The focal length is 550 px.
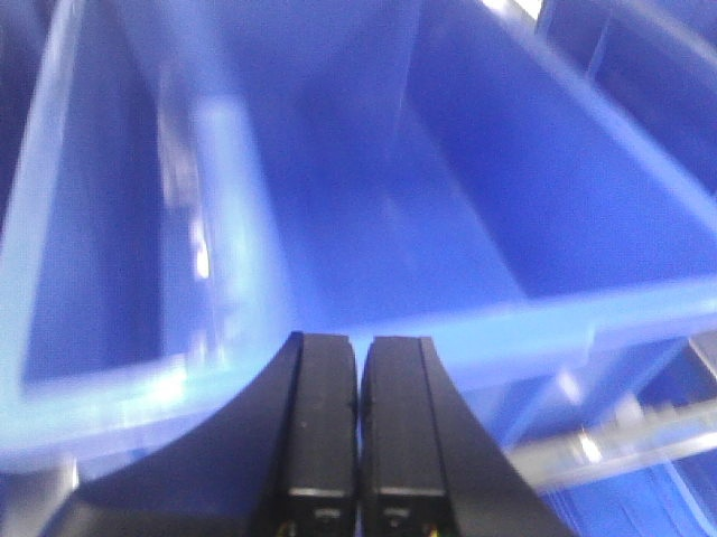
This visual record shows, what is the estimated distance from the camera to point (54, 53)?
361 mm

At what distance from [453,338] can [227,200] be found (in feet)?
1.103

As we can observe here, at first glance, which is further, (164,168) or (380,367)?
(164,168)

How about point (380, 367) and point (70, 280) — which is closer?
point (380, 367)

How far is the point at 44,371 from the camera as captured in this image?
22.5 centimetres

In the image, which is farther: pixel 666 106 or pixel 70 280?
pixel 666 106

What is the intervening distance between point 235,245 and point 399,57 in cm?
30.5

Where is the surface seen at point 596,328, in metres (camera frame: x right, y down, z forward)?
(0.110, 0.037, 0.245)

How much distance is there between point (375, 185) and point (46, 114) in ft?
1.018

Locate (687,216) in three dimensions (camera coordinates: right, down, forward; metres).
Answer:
(0.183, -0.015, 0.300)

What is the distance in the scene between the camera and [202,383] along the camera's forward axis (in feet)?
0.677

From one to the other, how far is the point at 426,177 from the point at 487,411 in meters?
0.312

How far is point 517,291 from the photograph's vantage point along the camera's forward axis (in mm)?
464

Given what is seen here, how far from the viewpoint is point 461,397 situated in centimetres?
9.5

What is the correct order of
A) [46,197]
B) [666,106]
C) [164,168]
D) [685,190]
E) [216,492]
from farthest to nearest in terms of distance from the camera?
[164,168]
[666,106]
[685,190]
[46,197]
[216,492]

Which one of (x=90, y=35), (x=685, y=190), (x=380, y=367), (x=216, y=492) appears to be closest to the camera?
(x=216, y=492)

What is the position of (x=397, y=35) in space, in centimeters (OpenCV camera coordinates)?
(5.6, -23.1, 61.4)

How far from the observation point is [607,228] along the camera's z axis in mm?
358

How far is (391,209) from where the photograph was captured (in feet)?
1.736

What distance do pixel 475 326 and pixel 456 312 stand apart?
0.213m

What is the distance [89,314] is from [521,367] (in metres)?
0.222

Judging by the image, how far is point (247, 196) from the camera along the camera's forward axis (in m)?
0.527

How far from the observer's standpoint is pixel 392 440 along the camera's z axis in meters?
0.082
